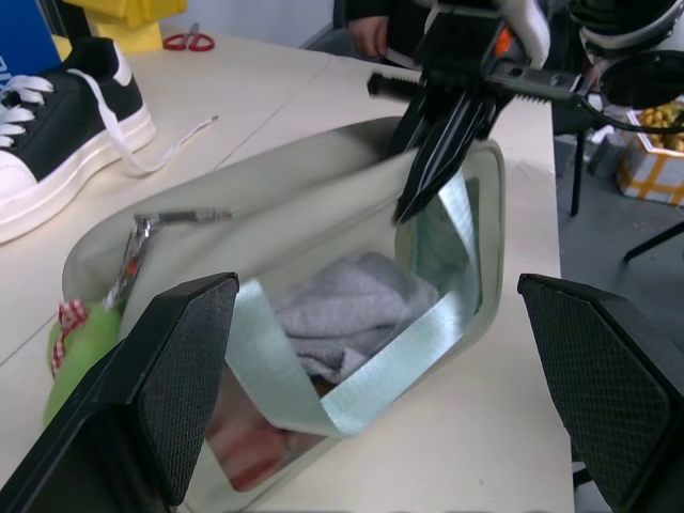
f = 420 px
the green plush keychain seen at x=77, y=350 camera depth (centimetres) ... 14
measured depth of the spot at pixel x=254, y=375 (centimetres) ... 16
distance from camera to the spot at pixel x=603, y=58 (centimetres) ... 30
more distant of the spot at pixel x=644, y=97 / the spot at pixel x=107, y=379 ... spot at pixel x=644, y=97
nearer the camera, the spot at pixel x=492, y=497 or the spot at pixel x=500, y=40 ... spot at pixel x=500, y=40
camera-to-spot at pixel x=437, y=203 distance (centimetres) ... 22
